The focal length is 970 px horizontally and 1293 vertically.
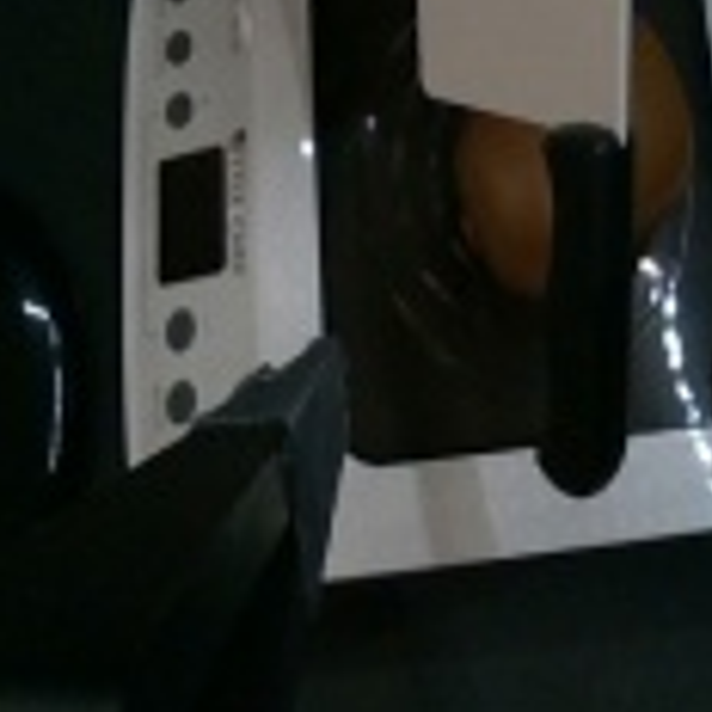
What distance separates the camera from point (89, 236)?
31.1 cm

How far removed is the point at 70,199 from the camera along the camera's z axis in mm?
314

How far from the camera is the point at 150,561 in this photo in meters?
0.090

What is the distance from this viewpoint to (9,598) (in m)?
0.086

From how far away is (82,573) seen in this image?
8.8cm
